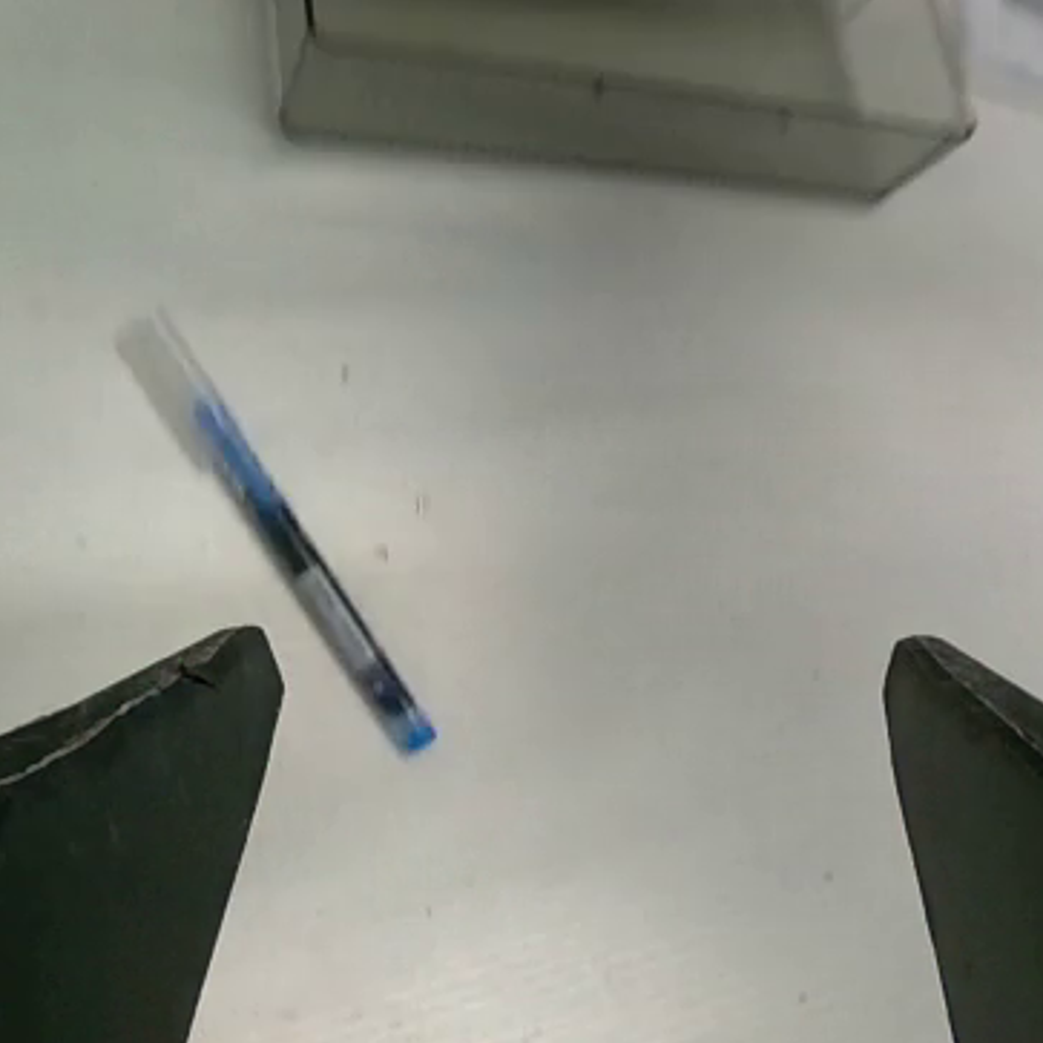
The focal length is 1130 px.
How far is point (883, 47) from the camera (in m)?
0.44
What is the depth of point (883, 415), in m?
0.40
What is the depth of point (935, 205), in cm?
43.4
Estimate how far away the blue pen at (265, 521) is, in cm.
29.9
